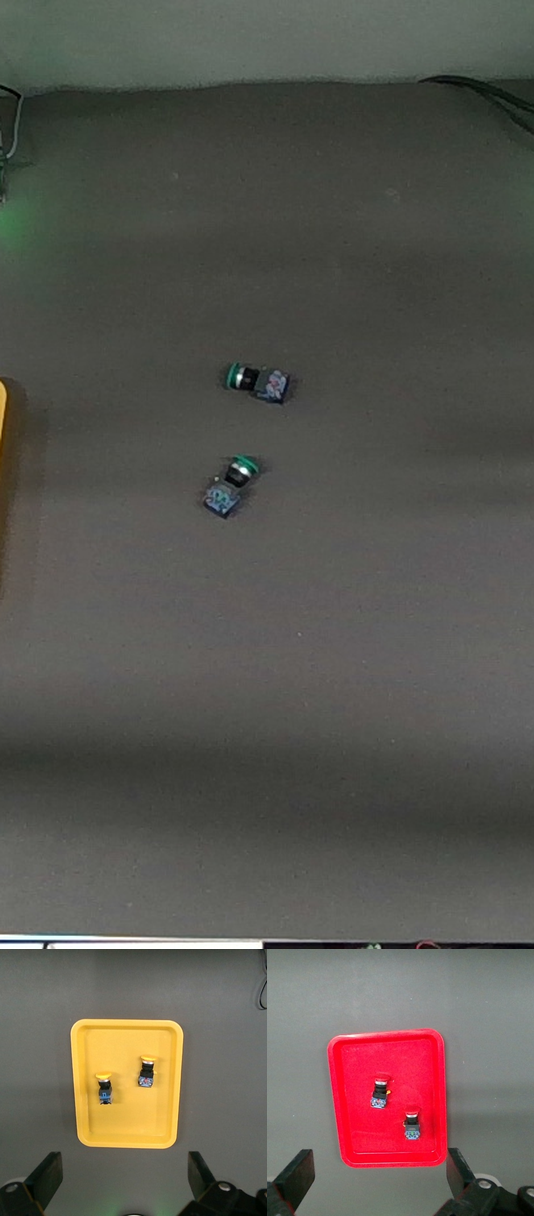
Where does the red tray at <337, 1109> sit laterally compared with the fingertips?
(A) left 0.131 meters
(B) right 0.131 meters

A

Along the direction of approach, how far does the red tray at <337, 1109> lie ahead of the tips?
(A) 0.254 meters
(B) 0.386 meters

B

